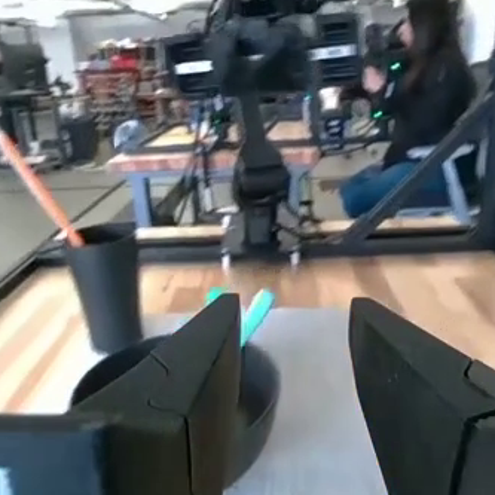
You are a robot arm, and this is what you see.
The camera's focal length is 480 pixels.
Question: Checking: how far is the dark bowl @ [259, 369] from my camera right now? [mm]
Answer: ~386 millimeters

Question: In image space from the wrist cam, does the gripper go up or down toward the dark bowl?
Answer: down

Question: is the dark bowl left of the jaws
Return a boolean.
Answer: true

